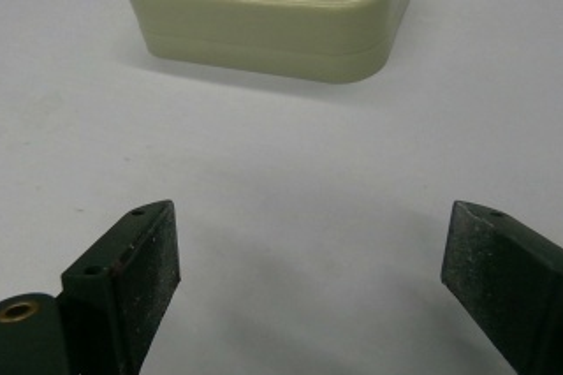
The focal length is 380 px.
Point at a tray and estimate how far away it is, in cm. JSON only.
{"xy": [277, 39], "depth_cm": 15.5}
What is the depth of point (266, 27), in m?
0.153
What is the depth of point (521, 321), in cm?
7.1
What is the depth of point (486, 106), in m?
0.146
